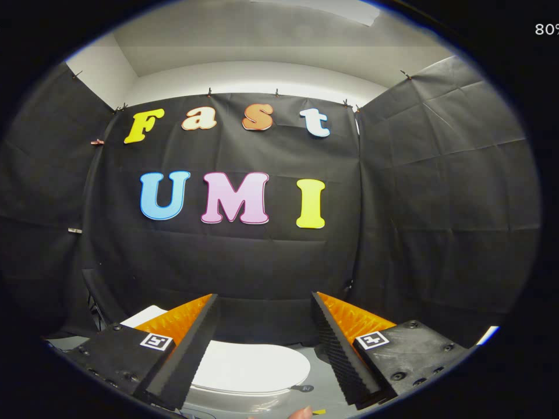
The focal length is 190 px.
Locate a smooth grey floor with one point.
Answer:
(325, 389)

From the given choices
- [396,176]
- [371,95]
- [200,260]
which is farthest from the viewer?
[371,95]

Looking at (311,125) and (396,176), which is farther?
(311,125)

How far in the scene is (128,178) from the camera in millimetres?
897

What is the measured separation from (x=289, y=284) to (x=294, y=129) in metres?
1.075

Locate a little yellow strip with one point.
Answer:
[319,411]

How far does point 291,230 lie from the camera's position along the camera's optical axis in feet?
3.294

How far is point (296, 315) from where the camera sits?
3.154 feet

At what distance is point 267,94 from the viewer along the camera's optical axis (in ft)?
3.673

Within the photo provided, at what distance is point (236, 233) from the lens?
96.6 cm

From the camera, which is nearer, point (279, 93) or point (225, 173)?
point (225, 173)

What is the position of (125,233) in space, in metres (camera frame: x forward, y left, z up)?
(0.848, 0.938, -0.161)

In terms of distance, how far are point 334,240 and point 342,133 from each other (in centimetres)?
79.5

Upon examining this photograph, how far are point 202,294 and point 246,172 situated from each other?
840 mm

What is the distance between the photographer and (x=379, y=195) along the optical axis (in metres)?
0.923

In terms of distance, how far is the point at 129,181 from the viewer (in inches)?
35.31

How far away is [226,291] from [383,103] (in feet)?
5.221

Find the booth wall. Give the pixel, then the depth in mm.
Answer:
(240, 262), 950 mm

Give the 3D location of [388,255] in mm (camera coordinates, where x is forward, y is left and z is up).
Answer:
(814, -563, -266)

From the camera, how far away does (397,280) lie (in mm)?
723
